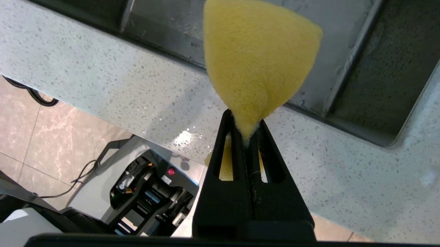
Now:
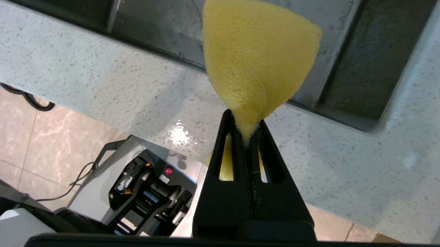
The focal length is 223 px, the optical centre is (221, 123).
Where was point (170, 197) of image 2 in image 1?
[171, 198]
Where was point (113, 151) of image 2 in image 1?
[116, 150]
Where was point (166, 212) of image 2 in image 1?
[166, 213]
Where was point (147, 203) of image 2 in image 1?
[148, 203]
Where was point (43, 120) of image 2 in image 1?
[46, 115]
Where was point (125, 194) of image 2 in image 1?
[126, 193]
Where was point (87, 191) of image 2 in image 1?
[88, 188]
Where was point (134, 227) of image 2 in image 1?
[134, 227]
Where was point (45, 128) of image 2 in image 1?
[47, 123]
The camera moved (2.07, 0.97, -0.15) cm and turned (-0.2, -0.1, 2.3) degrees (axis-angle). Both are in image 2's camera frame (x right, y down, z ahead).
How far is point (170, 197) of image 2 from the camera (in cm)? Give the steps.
Match in image 1: (171, 198)
Lens distortion: small
Corrected for the turn = (171, 198) rotated by (0.2, 0.1, -2.3) degrees = (174, 199)
Parallax in x = 174 - 170 = 4 px, too small to triangulate
Depth ≈ 101.4 cm
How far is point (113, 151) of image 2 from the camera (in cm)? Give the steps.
Match in image 1: (116, 150)
Lens distortion: small
Corrected for the turn = (116, 150) rotated by (0.2, 0.1, -2.3) degrees = (118, 153)
Parallax in x = 118 - 113 = 5 px, too small to triangulate
Depth ≈ 103.7 cm
